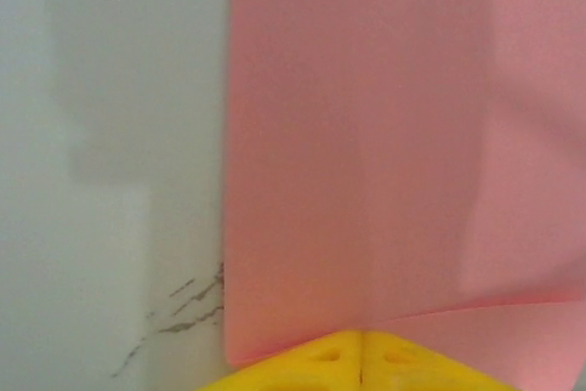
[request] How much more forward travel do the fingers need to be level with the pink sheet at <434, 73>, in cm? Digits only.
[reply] 1.9
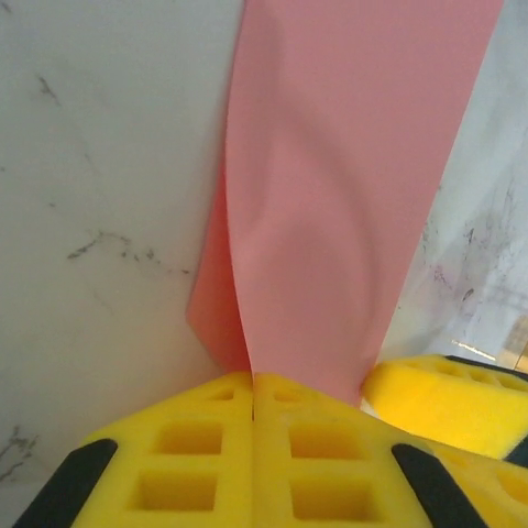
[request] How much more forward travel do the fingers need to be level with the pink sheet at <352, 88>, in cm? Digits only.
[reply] 4.1
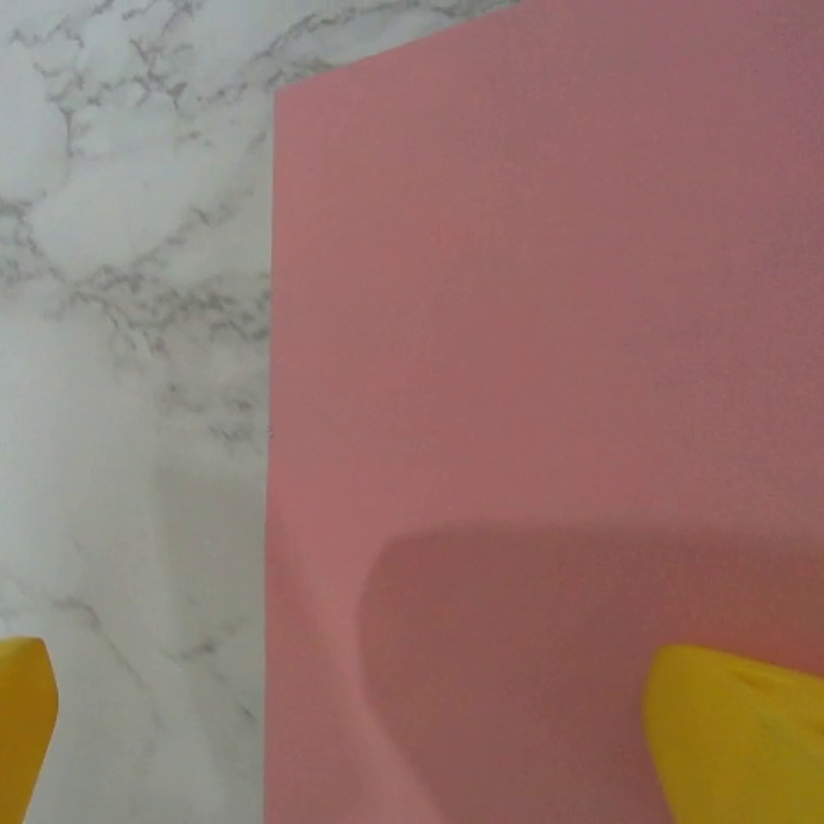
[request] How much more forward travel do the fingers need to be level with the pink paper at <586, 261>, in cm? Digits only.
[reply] 3.4
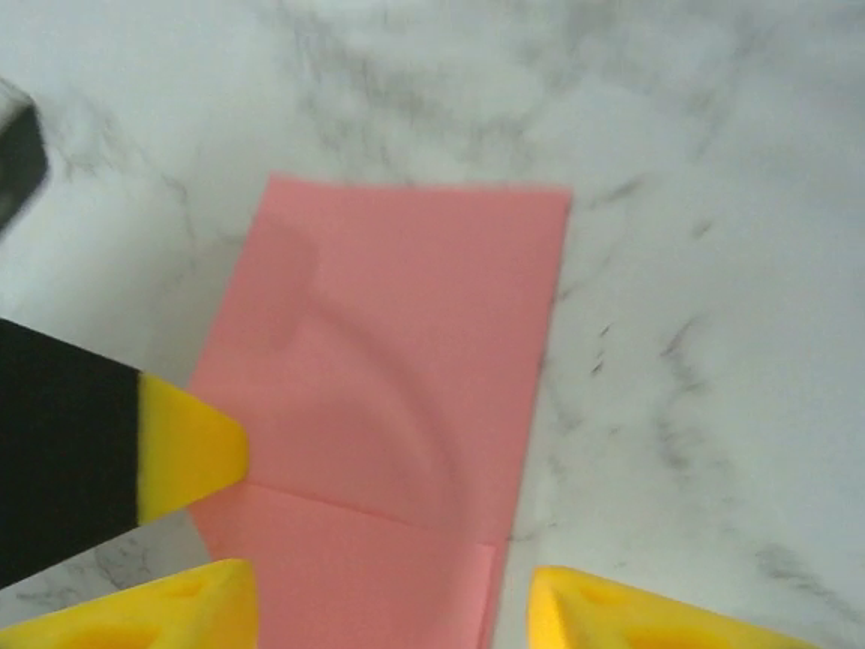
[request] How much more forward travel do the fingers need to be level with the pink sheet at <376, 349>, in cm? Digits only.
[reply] 9.4
